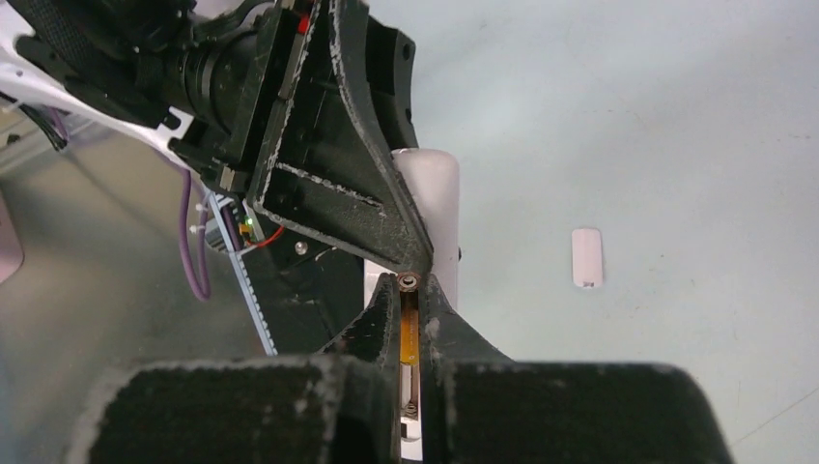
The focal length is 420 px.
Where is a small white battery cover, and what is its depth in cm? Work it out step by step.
Pixel: (586, 257)
Opposite edges: (587, 228), (587, 287)
Size in the image = 287 - 228 = 59 px
Real size ≈ 6.0 cm
Distance = focal length * real size / size in the image = 420 * 6.0 / 59 = 42.7 cm
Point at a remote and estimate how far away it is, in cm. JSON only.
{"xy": [432, 193], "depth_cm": 17.4}
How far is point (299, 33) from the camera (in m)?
0.171
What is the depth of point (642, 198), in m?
0.421
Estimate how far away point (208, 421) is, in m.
0.031
